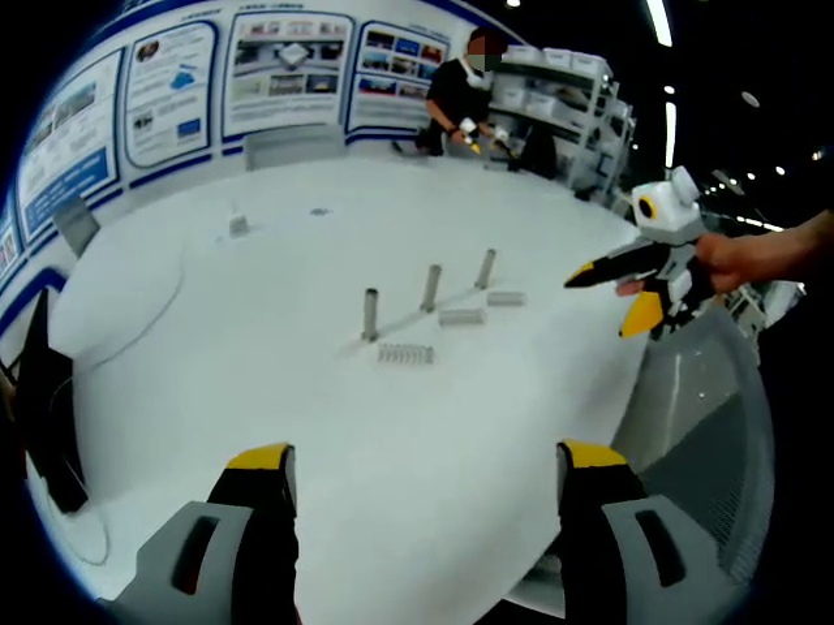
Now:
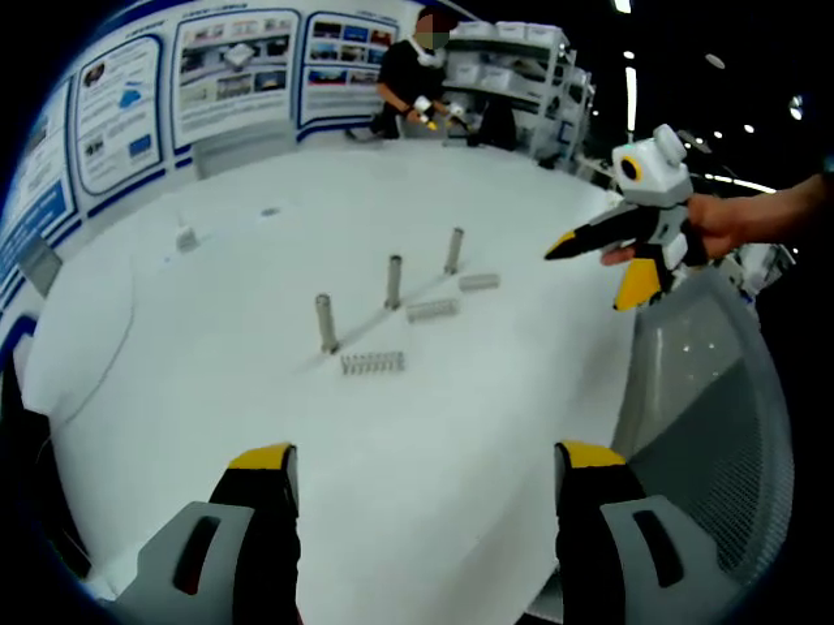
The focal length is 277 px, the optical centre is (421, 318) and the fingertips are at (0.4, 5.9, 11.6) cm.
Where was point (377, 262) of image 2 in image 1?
[417, 268]
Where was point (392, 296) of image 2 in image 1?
[428, 300]
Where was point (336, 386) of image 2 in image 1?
[371, 372]
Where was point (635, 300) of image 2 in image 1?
[638, 329]
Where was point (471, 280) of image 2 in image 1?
[498, 296]
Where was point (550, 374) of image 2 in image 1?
[558, 387]
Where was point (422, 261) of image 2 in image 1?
[458, 272]
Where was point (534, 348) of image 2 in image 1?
[549, 365]
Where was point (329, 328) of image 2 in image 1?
[371, 319]
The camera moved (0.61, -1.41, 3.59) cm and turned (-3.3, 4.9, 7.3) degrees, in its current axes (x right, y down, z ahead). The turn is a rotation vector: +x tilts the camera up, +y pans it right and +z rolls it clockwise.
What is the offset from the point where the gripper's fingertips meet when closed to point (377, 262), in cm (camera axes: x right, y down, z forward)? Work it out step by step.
Same point in image 1: (417, 268)
Lens distortion: small
Without the rotation = (417, 268) rotated by (3.3, -4.9, -7.3) degrees = (386, 253)
Shift in x = 386 - 377 = 9 px, too small to triangulate
Depth ≈ 33.4 cm
Right of the camera ≈ -5.5 cm
Down from the camera ≈ -6.9 cm
Offset = (right, down, depth) - fingertips = (-5.5, -6.9, 33.4) - (0.4, 5.9, 11.6) = (-5.9, -12.8, 21.8) cm
Between the fingers? no
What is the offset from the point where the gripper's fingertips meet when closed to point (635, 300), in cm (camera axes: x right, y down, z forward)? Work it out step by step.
Same point in image 1: (638, 329)
Lens distortion: too large to triangulate
Depth ≈ 15.4 cm
Right of the camera ≈ 15.2 cm
Down from the camera ≈ -1.3 cm
Offset = (right, down, depth) - fingertips = (15.2, -1.3, 15.4) - (0.4, 5.9, 11.6) = (14.8, -7.2, 3.8) cm
Between the fingers? no
